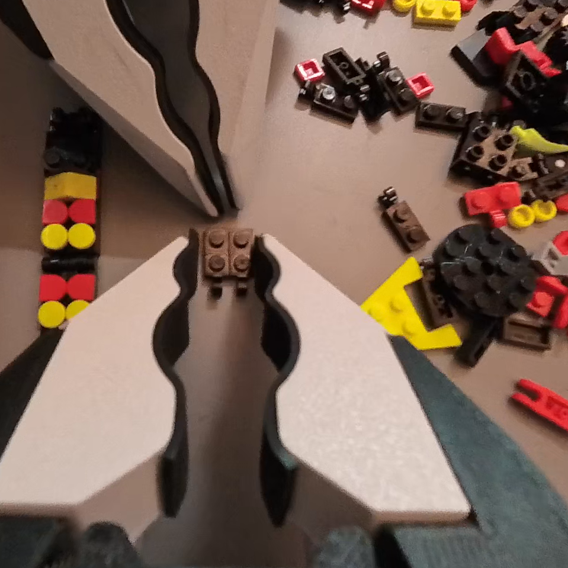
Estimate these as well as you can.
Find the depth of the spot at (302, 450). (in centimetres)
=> 7.2 cm
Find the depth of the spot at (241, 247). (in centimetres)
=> 15.4 cm
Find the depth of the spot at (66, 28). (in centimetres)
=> 11.1 cm
